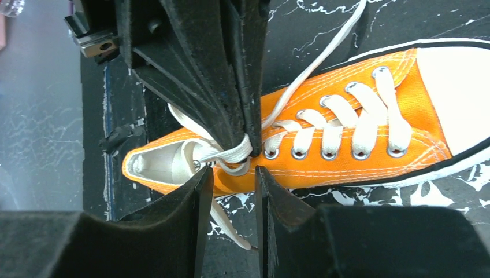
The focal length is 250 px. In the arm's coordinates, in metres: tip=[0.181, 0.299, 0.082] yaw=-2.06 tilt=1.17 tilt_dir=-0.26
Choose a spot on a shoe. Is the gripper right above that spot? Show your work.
Shoe: at (358, 156)
Going straight down, the gripper lands at: (242, 173)
Error right in the image ≈ 0.069 m
Error up in the image ≈ 0.005 m
Image right, in the arm's axes = (cos(yaw), sin(yaw)) = (cos(-2.06), sin(-2.06)) = (-0.470, -0.883)
Image up, in the arm's axes = (-sin(yaw), cos(yaw)) = (0.883, -0.470)
Move = error right × image right + error up × image up = 0.069 × (-0.470, -0.883) + 0.005 × (0.883, -0.470) = (-0.028, -0.063) m
Goal = tip + move = (0.181, 0.299) + (-0.028, -0.063) = (0.153, 0.236) m
Distance to move = √((-0.028)² + (-0.063)²) = 0.069 m
Lined up (within 0.02 m)? 0.069 ≥ 0.02, so no
